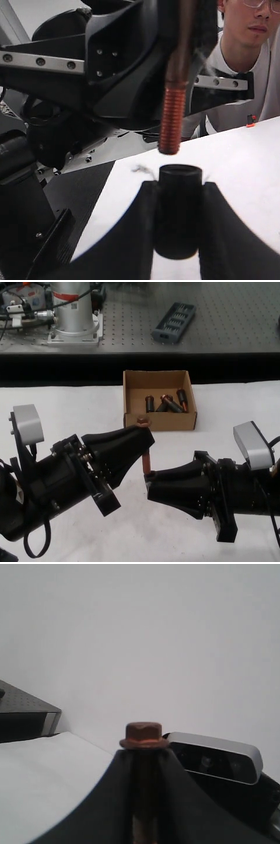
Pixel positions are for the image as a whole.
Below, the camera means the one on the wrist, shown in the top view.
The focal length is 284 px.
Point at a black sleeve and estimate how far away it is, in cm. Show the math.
Location: (176, 210)
Edge pixels: (176, 260), (181, 165)
Size in pixels = sqrt((181 - 176)^2 + (260 - 165)^2) = 95 px
Physical size ≈ 3.4 cm
Distance from the camera = focal length * physical size / size in pixels = 284 * 3.4 / 95 = 10.2 cm
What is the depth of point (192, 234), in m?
0.104
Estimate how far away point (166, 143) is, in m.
0.112
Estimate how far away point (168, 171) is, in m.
0.107
